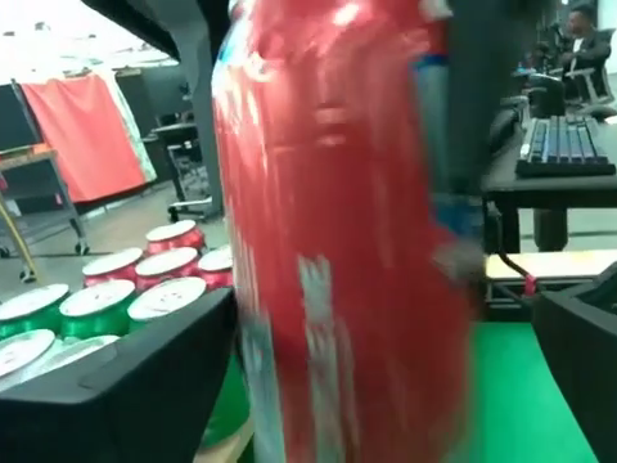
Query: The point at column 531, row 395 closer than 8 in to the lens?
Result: no
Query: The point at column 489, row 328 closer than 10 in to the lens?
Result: no
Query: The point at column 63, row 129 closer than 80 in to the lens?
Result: no
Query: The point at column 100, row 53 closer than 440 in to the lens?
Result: yes
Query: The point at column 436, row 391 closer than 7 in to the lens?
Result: yes
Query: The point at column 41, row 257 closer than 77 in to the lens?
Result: no
